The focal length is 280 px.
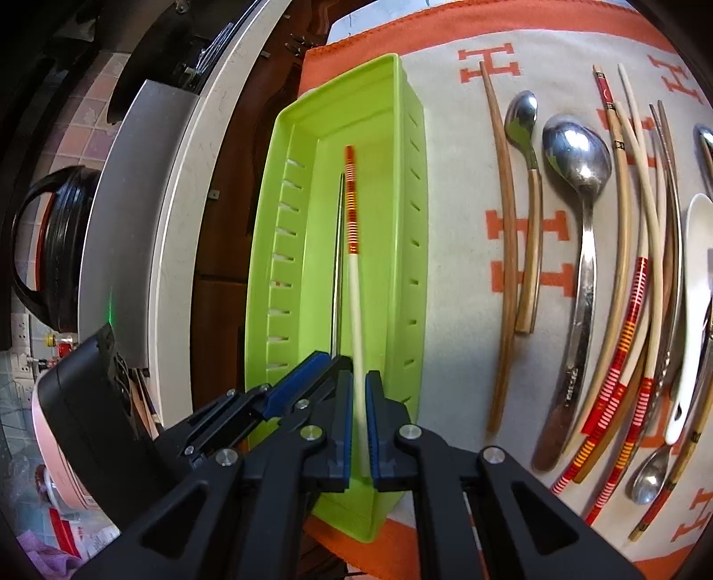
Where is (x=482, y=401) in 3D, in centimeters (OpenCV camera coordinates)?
(6.7, 5.0, 12.9)

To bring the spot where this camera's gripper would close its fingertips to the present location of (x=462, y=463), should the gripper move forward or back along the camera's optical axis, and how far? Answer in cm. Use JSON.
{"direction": "back", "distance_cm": 6.3}

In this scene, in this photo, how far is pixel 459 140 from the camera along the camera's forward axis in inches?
5.49

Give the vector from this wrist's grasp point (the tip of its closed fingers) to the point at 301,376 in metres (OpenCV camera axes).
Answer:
(-0.036, 0.006, 0.032)

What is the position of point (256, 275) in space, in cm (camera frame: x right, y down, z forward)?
(-7.2, -2.3, 18.5)

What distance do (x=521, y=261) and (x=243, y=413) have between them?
0.576ft

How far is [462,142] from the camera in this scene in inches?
5.45

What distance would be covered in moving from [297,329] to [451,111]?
199 mm

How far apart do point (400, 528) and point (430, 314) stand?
15.7 cm

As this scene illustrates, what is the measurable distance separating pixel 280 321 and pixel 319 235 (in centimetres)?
7.2

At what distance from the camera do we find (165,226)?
0.206 meters

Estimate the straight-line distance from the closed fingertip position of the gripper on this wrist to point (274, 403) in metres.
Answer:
0.055

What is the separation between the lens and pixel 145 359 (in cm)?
23.8

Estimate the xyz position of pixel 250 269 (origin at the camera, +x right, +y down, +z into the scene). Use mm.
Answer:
(-76, -27, 182)

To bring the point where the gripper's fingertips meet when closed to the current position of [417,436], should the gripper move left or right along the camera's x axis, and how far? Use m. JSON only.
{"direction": "right", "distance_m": 0.017}

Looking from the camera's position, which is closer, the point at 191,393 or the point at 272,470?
the point at 272,470

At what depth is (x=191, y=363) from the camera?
25.8 centimetres

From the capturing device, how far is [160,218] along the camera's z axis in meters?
0.236

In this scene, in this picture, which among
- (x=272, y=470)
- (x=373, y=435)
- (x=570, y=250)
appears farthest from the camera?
(x=570, y=250)

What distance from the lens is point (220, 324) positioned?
28.5 cm

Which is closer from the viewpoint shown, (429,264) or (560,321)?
(560,321)

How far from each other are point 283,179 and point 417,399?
0.187 metres

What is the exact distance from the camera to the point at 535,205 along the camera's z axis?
0.112 m

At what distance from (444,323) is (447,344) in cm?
1.2

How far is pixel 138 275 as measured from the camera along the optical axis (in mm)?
229

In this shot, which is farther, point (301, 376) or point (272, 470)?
point (301, 376)

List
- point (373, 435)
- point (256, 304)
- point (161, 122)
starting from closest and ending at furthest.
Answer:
point (373, 435) < point (256, 304) < point (161, 122)
